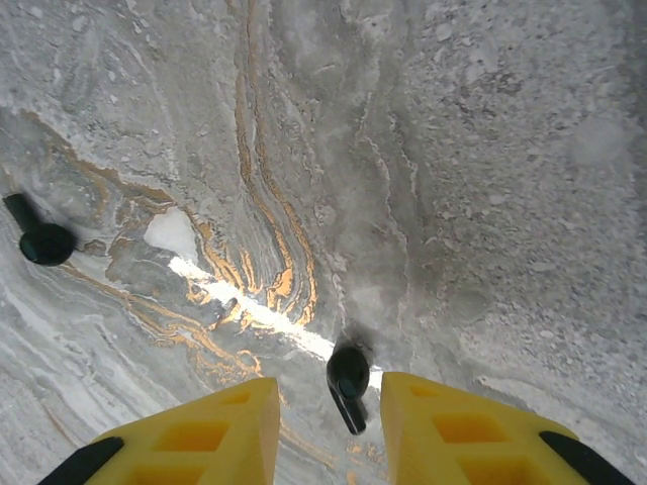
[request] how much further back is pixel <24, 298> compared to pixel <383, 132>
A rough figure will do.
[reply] 5 centimetres
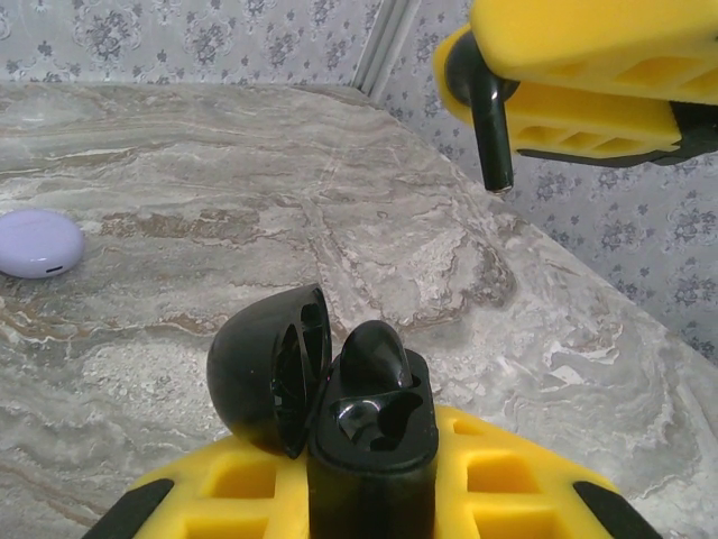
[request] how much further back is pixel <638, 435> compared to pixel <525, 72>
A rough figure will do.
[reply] 29 centimetres
